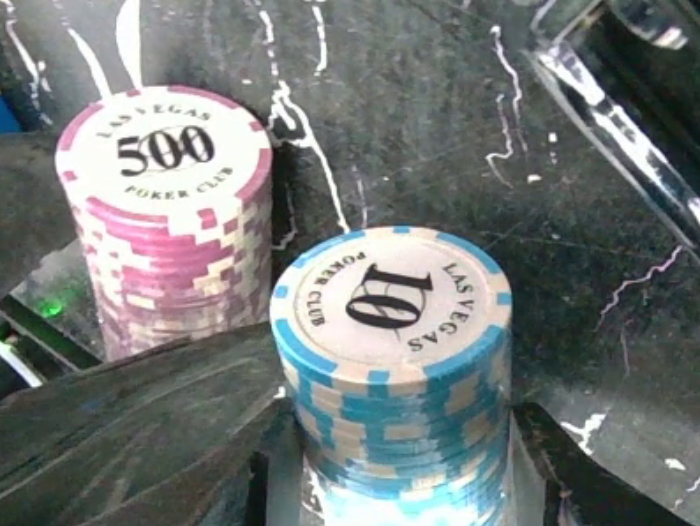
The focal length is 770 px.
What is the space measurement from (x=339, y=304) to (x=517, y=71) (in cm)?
4.6

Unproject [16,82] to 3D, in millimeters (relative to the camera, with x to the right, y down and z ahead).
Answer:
(-92, -50, 230)

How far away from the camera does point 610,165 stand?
116mm

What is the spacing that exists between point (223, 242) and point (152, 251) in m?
0.01

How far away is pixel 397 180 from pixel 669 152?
0.198 ft

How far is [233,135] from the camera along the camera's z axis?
161 mm

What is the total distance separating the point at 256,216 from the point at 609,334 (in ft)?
0.24

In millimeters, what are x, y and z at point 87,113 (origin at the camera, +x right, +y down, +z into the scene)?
(-52, -29, 162)

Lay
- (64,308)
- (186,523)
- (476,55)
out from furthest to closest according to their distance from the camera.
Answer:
(64,308)
(476,55)
(186,523)

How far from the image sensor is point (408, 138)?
142mm

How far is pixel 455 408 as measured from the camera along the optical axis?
0.12m

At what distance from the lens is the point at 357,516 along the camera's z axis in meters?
0.14

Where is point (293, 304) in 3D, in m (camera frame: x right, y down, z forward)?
(-0.009, 0.007, 0.127)

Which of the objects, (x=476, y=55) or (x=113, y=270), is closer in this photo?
(x=476, y=55)

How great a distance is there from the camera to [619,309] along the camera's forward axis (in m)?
0.13

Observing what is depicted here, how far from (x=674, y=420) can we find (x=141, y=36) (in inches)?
5.45

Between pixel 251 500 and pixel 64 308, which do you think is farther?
pixel 64 308

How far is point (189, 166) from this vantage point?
0.508ft

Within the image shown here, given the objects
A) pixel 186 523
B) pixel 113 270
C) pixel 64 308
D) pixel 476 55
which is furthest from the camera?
pixel 64 308

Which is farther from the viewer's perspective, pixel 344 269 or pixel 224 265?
pixel 224 265

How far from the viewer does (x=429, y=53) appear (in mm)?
128

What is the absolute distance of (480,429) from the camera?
0.410 feet

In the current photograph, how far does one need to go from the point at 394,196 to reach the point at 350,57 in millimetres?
28
